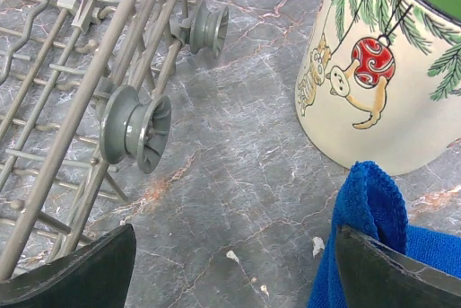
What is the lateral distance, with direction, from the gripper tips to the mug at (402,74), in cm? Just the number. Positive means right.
6
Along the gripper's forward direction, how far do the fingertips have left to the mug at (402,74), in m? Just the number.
0.04
